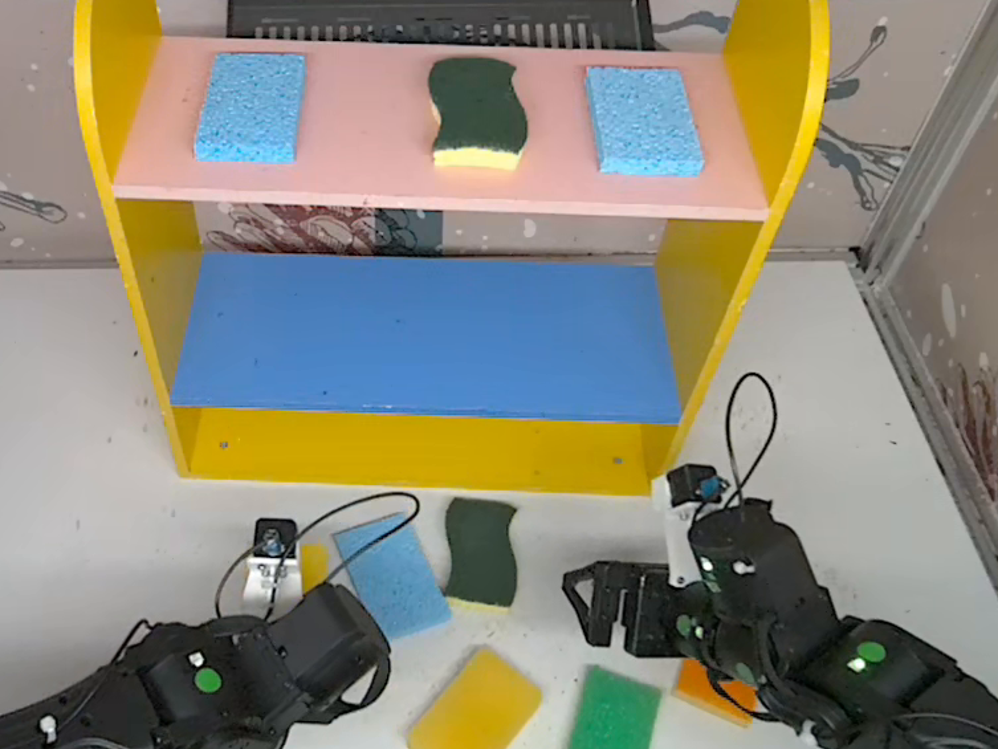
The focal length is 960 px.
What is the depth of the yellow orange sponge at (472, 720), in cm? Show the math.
Physical size ≈ 8.5 cm
Edges: (431, 692), (512, 748)
Apparent size = √((512 - 431)² + (748 - 692)²) = 98 px
Depth = focal length · physical size / apparent size = 960 · 8.5 / 98 = 83.3 cm
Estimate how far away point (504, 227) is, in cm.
124.9
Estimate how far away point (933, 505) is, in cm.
102.0
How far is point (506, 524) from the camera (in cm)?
97.1
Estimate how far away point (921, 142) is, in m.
1.14
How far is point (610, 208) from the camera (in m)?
0.72
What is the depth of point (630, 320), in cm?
98.6
